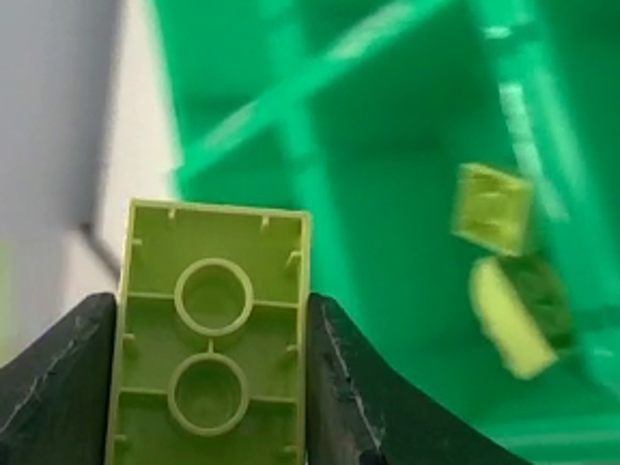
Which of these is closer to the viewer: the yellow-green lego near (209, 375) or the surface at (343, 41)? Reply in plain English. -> It looks like the yellow-green lego near (209, 375) is nearer.
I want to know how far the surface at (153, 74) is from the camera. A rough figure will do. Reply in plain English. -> 66 cm or so.
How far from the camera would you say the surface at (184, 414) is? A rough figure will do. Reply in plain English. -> I'd say 13 cm.
